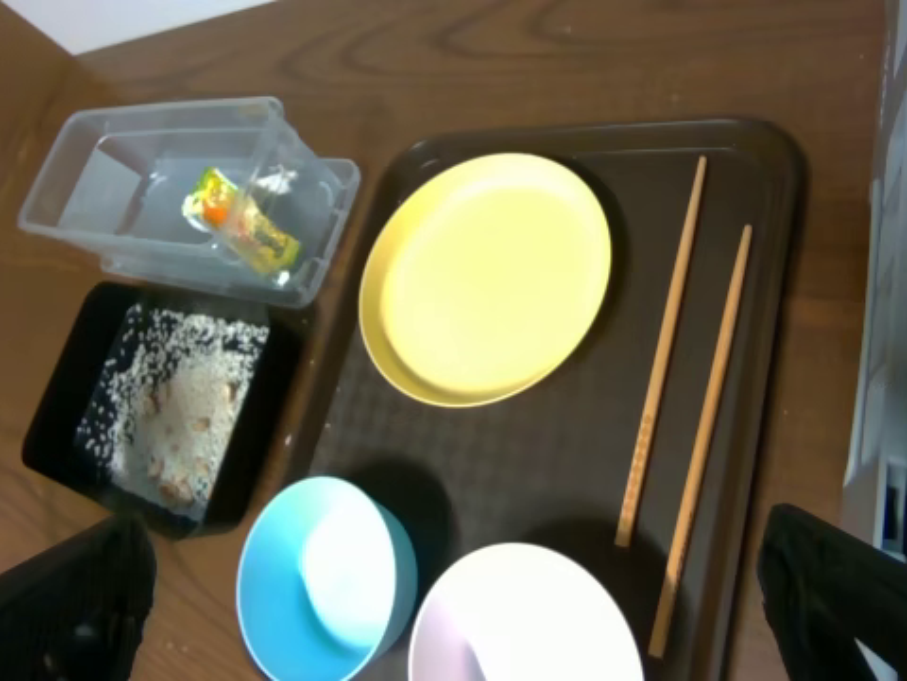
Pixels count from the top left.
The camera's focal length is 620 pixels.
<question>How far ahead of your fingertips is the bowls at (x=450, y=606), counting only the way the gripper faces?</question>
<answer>About 17 centimeters</answer>
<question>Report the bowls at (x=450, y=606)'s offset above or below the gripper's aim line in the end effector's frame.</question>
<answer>20 centimeters down</answer>
